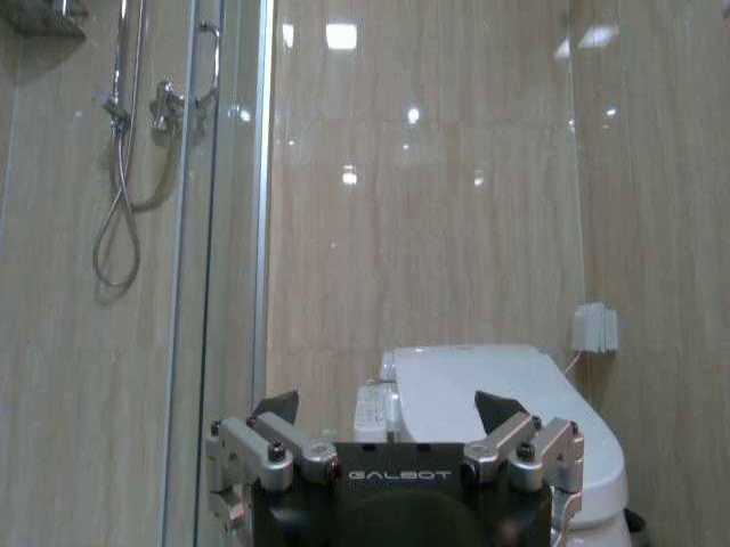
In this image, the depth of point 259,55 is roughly 1.3 meters.
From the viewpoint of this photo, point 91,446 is 1.1 meters away.
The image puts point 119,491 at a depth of 1.1 meters.
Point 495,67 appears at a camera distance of 1.3 meters.
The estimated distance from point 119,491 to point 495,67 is 1.6 meters.
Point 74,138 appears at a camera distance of 1.2 meters.
